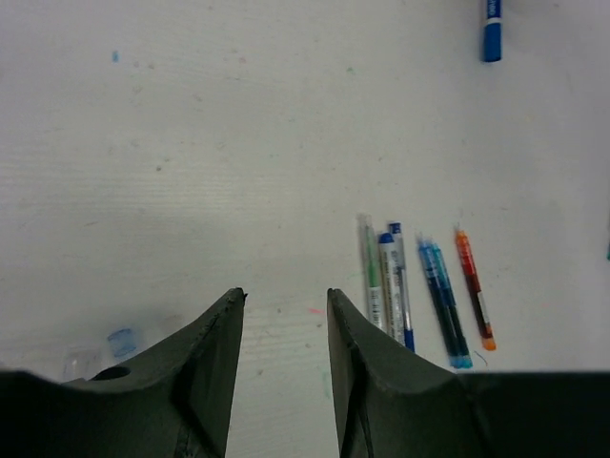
Measured along the approach axis, the fingertips are short of the blue cap near <386, 238> by 10.2 cm.
The horizontal offset in the image from the tool tip to the blue cap near <386, 238> is 6.6 cm right.
